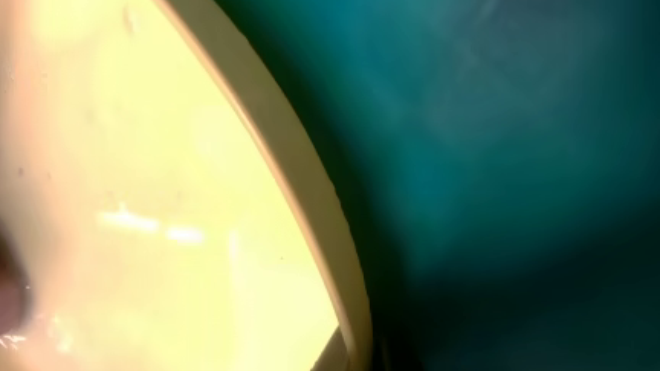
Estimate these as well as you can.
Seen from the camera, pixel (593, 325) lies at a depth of 7 cm.
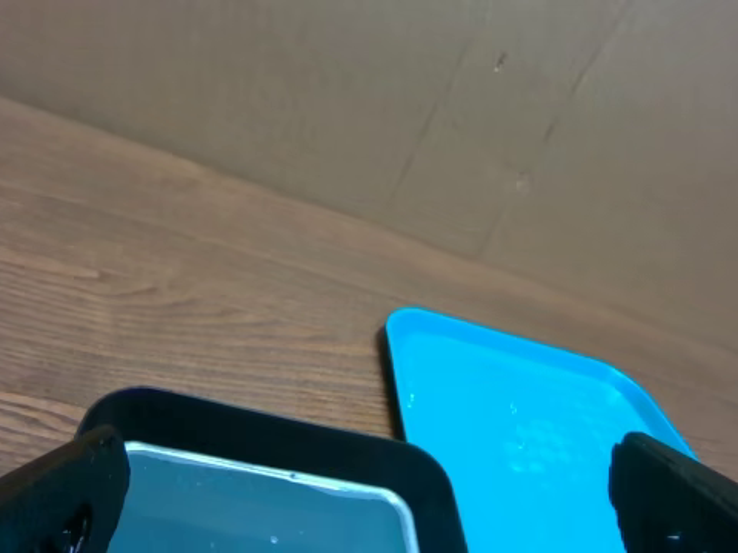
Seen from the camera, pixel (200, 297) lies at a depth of 38 cm.
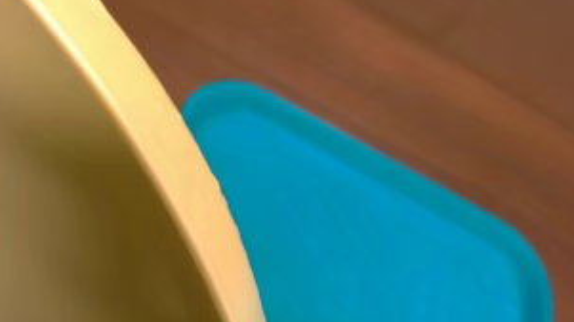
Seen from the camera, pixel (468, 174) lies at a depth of 53 cm.
